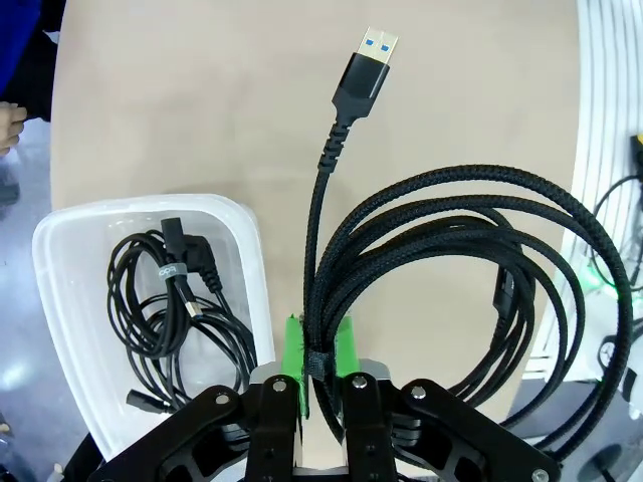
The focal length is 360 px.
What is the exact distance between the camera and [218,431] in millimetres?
91

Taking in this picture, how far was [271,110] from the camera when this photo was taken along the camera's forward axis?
0.326 meters

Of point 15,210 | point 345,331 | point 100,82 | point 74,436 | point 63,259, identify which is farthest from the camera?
point 74,436

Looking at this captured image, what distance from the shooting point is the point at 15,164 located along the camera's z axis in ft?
4.130

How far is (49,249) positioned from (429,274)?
368 mm

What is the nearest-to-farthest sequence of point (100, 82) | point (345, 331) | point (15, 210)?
point (345, 331) → point (100, 82) → point (15, 210)

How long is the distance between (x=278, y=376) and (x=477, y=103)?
319 mm

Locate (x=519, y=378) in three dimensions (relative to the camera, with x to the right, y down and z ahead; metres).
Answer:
(0.251, 0.164, 0.390)

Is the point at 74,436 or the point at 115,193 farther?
the point at 74,436

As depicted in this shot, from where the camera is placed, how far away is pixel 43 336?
151.0cm

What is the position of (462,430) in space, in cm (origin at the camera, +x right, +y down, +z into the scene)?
(3.8, 4.9, 8.4)

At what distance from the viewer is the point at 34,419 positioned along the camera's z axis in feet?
5.625

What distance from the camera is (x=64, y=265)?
11.31 inches

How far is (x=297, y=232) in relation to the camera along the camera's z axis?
356mm

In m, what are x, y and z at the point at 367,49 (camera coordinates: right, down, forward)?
(0.017, -0.070, 0.116)

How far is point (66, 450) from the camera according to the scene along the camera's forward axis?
5.738 feet

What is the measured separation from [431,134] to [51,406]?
97.05 inches

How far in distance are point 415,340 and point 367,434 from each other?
318 millimetres

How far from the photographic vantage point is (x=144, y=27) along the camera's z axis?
305mm

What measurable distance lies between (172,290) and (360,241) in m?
0.210

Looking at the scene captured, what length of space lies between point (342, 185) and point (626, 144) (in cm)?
52.0

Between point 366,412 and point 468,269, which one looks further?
point 468,269
